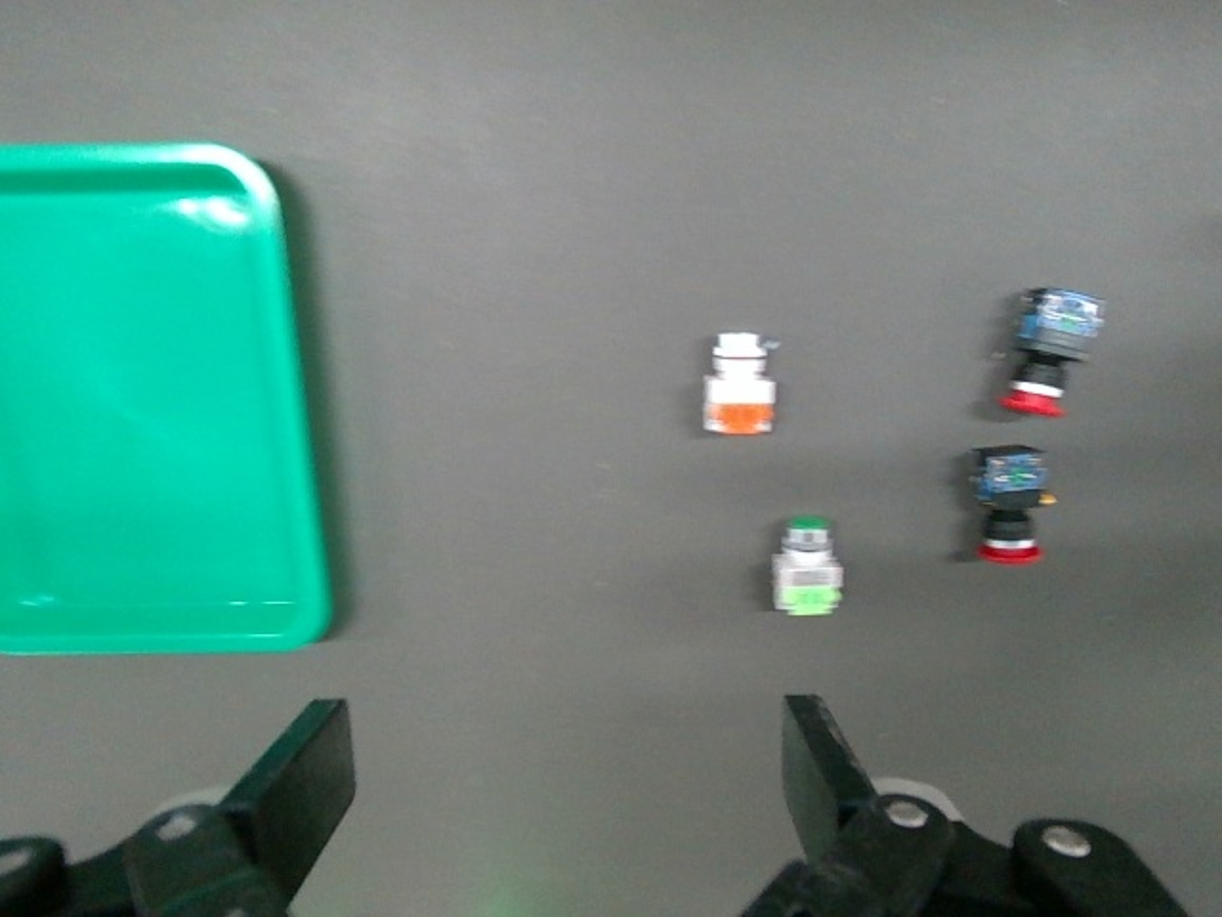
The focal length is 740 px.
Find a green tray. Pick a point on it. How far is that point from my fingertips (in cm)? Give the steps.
Where the fingertips would meet: pixel (570, 746), depth ≈ 16.4 cm
Green tray: pixel (153, 402), depth ≈ 50.0 cm
Ahead = object depth - fingertip depth = 50.0 - 16.4 = 33.6 cm
Right of the fingertips ≈ -30.5 cm
Down from the fingertips ≈ -10.6 cm
Straight-line distance = sqrt(ahead^2 + right^2 + down^2) = sqrt(33.6^2 + (-30.5)^2 + (-10.6)^2) = 46.6 cm
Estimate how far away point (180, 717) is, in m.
0.565
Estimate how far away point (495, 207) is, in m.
0.467
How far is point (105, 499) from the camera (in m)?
0.519
